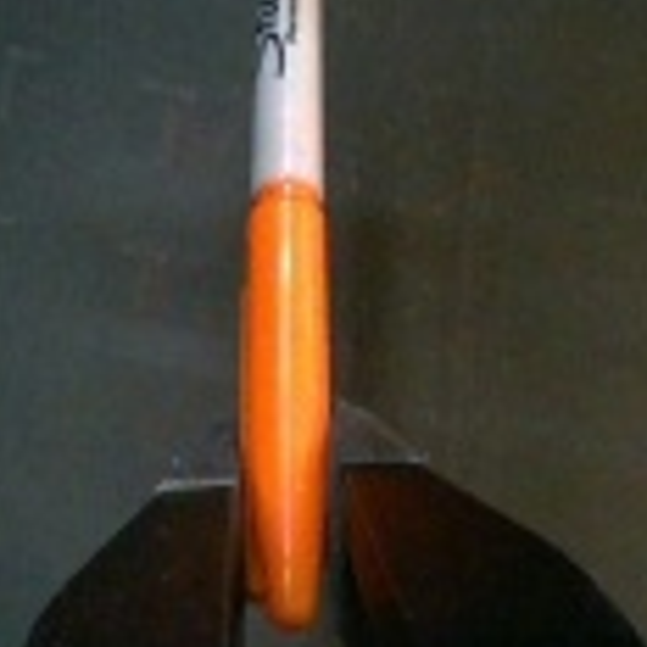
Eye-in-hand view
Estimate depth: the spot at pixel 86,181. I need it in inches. approx. 10.2 in
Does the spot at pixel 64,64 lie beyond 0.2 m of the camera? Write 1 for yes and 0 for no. 1
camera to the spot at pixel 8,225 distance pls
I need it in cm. approx. 25.3 cm
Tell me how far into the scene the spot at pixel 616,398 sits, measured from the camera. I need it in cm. approx. 26.2 cm
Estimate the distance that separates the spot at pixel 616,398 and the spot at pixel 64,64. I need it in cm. approx. 18.3 cm
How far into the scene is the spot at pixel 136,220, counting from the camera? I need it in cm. approx. 25.8 cm
